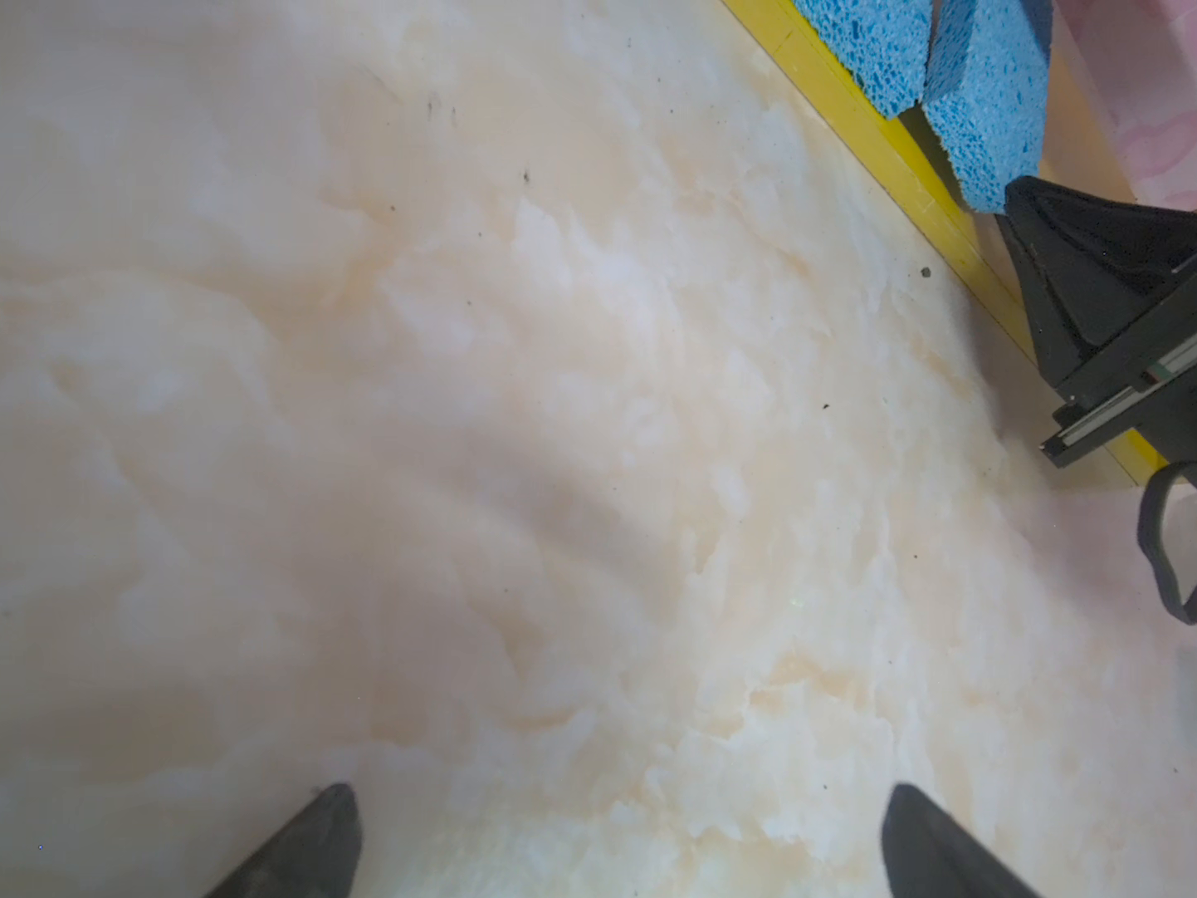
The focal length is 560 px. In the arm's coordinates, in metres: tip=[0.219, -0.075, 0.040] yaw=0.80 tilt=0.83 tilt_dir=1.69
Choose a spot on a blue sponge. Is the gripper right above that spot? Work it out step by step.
Blue sponge: pixel (994, 36)
Spot straight below the gripper: (520, 766)
Gap right in the picture ≈ 0.181 m
Gap up in the picture ≈ 0.239 m
Picture right, in the arm's axes = (cos(yaw), sin(yaw)) = (cos(0.80), sin(0.80)) = (0.697, 0.717)
Picture up, in the arm's axes = (-sin(yaw), cos(yaw)) = (-0.717, 0.697)
Move = gap right * picture right + gap up * picture up = 0.181 * (0.697, 0.717) + 0.239 * (-0.717, 0.697) = (-0.045, 0.296) m
New position = tip + move = (0.219, -0.075) + (-0.045, 0.296) = (0.174, 0.221) m
Distance to move = sqrt((-0.045)^2 + 0.296^2) = 0.299 m
Lined up (within 0.02 m)? 0.299 >= 0.02, so no
